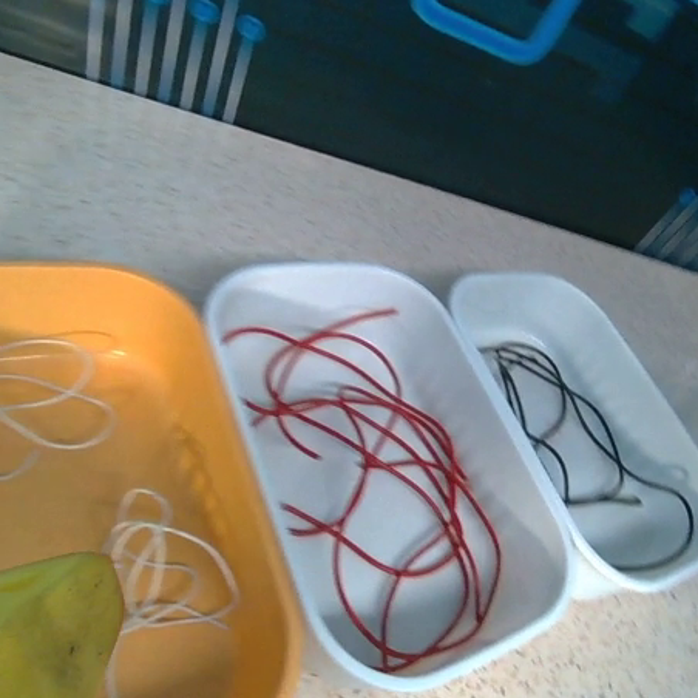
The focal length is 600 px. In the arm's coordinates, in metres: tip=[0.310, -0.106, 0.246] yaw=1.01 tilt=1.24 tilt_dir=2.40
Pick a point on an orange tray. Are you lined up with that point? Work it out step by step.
Orange tray: pixel (246, 541)
Where the gripper would land if lowered straight down: below the picture
Offset right in the picture ≈ 0.004 m
Offset up in the picture ≈ 0.086 m
Picture right, in the arm's axes = (cos(yaw), sin(yaw)) = (cos(1.01), sin(1.01)) = (0.532, 0.847)
Picture up, in the arm's axes = (-sin(yaw), cos(yaw)) = (-0.847, 0.532)
Move = offset right * picture right + offset up * picture up = 0.004 * (0.532, 0.847) + 0.086 * (-0.847, 0.532) = (-0.071, 0.049) m
New position = tip + move = (0.310, -0.106) + (-0.071, 0.049) = (0.239, -0.057) m
Length of the move = sqrt((-0.071)^2 + 0.049^2) = 0.086 m
Lined up (within 0.02 m)? 0.086 >= 0.02, so no
